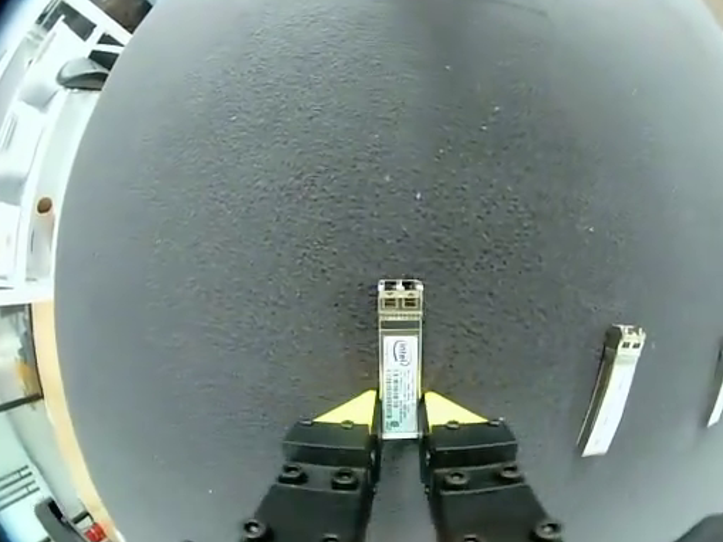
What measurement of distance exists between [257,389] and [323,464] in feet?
0.157

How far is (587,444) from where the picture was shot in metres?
0.078

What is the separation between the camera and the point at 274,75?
11.2cm

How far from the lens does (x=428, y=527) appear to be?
3.54 inches

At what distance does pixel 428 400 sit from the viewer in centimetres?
9.0

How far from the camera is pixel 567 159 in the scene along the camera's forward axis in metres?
0.089

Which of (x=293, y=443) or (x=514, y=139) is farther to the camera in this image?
(x=514, y=139)

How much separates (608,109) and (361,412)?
16.2 centimetres

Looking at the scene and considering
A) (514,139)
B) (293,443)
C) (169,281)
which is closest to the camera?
(293,443)

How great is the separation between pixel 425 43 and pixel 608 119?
0.089m

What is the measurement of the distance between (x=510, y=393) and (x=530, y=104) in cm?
11.3

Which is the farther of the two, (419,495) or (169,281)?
(169,281)

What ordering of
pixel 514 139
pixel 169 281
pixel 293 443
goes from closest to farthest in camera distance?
pixel 293 443, pixel 514 139, pixel 169 281

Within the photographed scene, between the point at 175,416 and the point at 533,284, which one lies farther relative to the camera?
the point at 175,416

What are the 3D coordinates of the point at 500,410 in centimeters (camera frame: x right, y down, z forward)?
(4.8, 5.0, 8.9)

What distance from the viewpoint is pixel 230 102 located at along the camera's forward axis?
0.115 meters

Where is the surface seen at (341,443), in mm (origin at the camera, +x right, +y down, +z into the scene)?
(-6, 46, 70)

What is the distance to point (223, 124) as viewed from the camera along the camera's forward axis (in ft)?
0.375

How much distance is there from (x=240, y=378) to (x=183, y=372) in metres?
0.033

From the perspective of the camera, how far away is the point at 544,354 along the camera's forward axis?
0.088 metres

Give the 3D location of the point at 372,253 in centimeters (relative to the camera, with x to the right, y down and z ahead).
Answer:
(0.4, -0.6, 10.0)

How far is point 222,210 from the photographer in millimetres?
111

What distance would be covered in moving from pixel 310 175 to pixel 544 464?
5.75 inches
